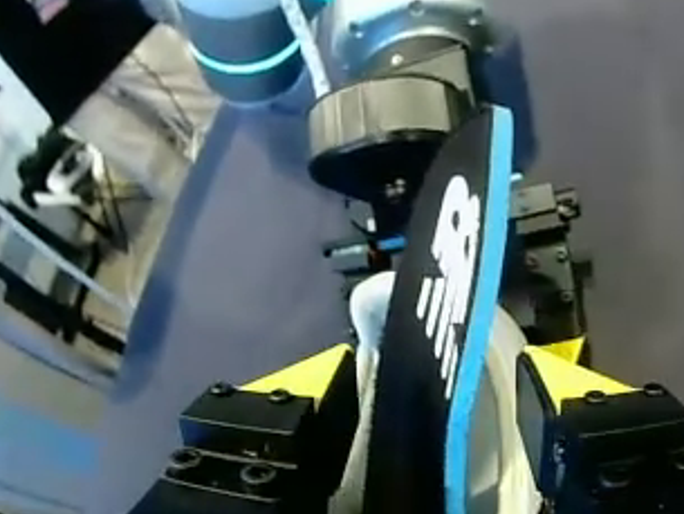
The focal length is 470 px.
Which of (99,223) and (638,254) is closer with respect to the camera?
(638,254)

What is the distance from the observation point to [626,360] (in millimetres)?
210

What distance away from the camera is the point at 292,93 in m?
0.515

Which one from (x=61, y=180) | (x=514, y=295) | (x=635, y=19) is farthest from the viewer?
(x=61, y=180)

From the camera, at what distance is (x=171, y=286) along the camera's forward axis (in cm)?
45.6

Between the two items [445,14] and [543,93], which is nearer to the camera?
[445,14]

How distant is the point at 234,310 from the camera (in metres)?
0.389

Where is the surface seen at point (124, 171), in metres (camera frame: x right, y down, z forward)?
(-0.638, -0.216, 1.251)

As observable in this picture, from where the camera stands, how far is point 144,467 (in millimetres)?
360

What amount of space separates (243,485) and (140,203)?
2.437 m

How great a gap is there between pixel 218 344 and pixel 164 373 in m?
0.071

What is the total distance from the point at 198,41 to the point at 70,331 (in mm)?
1899

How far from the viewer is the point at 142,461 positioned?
36.5 cm

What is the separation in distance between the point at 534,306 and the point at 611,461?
13.7cm

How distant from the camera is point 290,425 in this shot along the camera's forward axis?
87 mm

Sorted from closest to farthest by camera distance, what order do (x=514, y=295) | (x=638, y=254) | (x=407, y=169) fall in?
1. (x=407, y=169)
2. (x=514, y=295)
3. (x=638, y=254)

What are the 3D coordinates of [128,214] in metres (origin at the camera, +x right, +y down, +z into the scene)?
(-1.111, -0.175, 2.269)

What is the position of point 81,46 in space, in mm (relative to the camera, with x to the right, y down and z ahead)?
(-696, -487, 992)

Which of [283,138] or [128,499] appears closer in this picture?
[128,499]

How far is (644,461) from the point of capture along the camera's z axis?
2.59 inches

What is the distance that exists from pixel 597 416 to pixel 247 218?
39.1 centimetres

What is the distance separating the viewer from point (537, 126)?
0.313m

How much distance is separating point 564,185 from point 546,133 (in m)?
0.049
